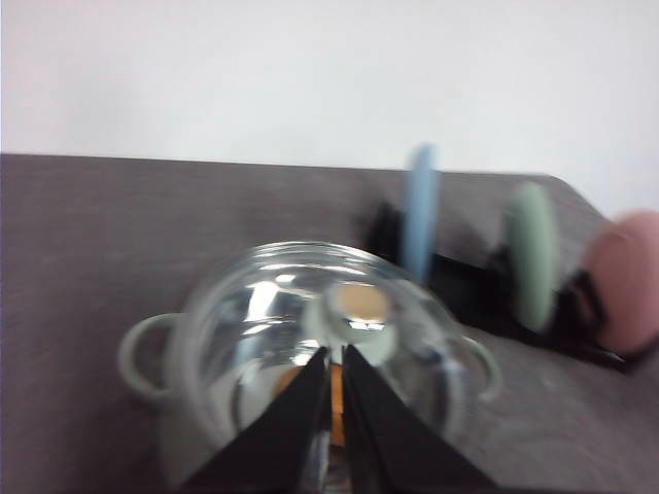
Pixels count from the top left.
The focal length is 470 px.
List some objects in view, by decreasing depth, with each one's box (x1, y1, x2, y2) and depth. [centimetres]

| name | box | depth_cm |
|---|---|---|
| pink plate | [584, 211, 659, 354] | 60.9 |
| green plate | [505, 182, 559, 332] | 55.6 |
| glass pot lid | [167, 242, 482, 448] | 44.2 |

